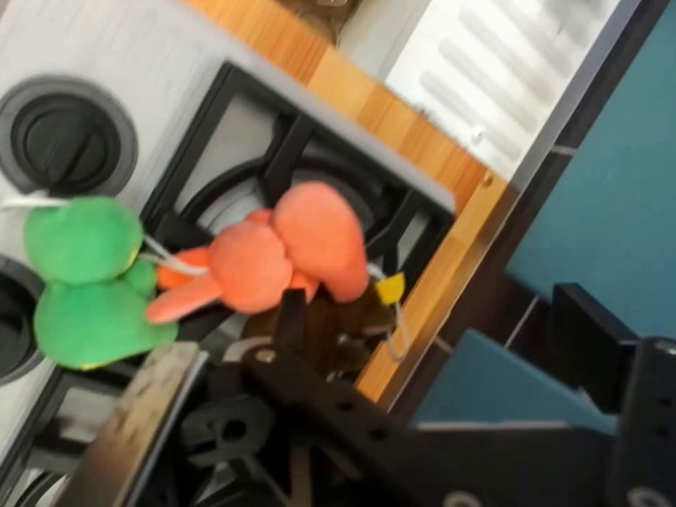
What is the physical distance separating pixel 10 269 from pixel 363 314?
13.9cm

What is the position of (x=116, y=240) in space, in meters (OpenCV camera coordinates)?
(-0.079, -0.005, 0.187)

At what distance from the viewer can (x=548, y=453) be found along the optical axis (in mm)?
84

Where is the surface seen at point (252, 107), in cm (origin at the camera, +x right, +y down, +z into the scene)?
(-3.5, -6.0, 21.2)

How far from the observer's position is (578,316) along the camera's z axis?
0.453 feet

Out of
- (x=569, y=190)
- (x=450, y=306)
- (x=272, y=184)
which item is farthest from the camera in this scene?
(x=450, y=306)

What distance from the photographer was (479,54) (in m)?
0.268

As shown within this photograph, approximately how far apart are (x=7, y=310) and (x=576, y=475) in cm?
20.2

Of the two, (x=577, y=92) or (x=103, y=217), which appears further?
(x=577, y=92)

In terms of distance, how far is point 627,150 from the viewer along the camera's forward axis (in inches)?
9.82

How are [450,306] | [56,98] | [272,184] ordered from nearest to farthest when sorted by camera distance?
[56,98]
[272,184]
[450,306]

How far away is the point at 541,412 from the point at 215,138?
0.178 meters

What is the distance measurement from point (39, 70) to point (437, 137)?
0.592ft

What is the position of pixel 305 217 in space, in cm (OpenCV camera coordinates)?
(-1.2, -1.3, 19.5)

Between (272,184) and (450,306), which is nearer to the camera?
(272,184)

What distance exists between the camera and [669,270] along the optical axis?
21.1cm

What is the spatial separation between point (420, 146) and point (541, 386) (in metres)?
0.131

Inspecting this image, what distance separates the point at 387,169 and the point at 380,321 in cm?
7.3

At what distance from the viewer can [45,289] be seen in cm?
19.3

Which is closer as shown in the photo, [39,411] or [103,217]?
[103,217]

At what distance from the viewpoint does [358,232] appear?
0.675 feet

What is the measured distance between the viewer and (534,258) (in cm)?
26.5

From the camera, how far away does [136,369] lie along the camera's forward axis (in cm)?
23.1
